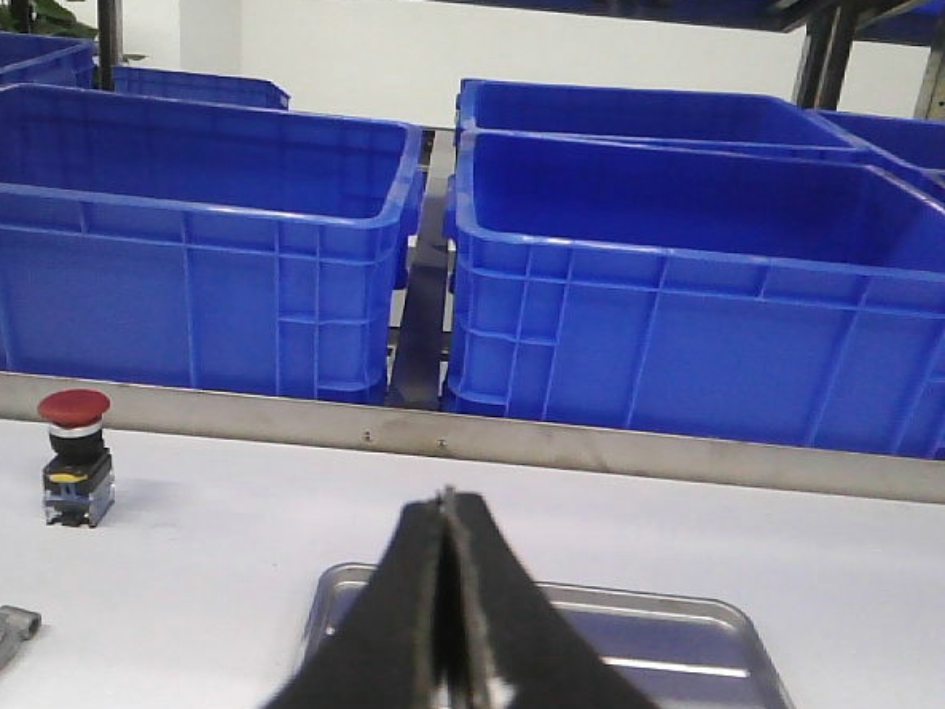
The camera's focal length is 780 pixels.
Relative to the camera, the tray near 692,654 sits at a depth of 0.41 m.
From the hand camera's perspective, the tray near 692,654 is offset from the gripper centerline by 0.22 m down.
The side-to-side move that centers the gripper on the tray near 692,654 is 0.13 m right.
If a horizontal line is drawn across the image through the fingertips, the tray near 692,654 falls below it.
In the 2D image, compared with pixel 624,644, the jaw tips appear higher.
